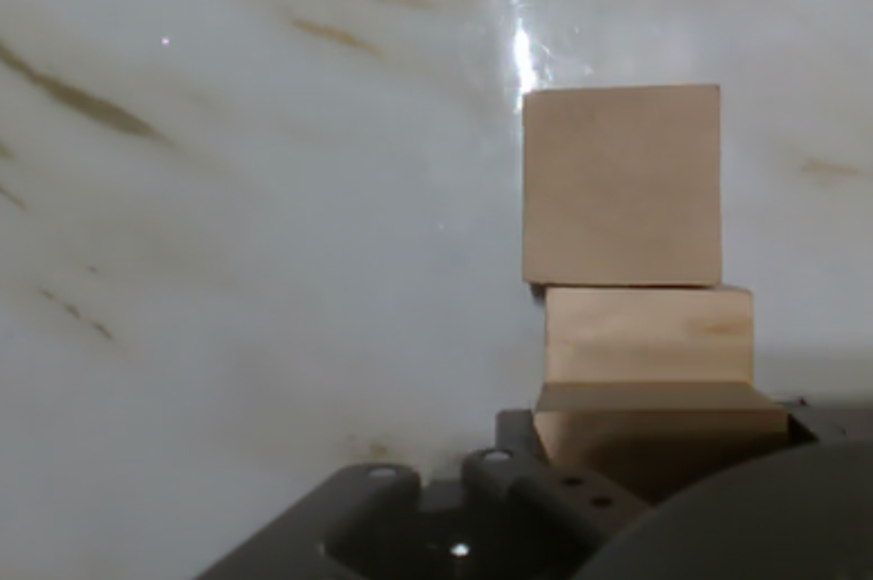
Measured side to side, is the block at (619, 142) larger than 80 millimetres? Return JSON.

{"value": false}

